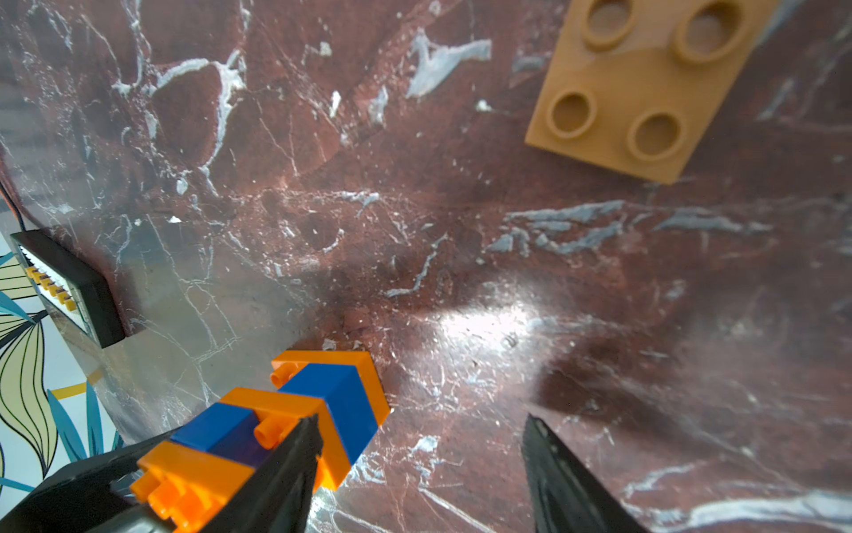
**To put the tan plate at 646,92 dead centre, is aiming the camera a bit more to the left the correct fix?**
No.

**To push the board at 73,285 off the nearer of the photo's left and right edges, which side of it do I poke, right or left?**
Right.

